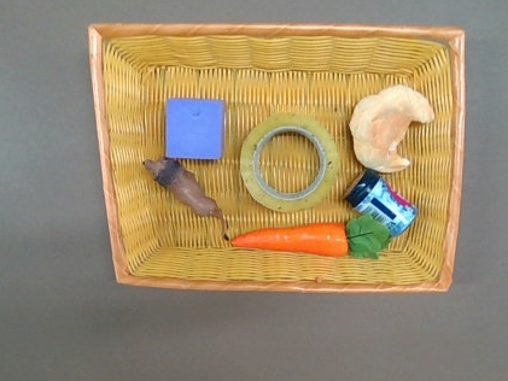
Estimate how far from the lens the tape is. 0.523 metres
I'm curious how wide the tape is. 0.110 metres
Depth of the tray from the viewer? 0.478 metres
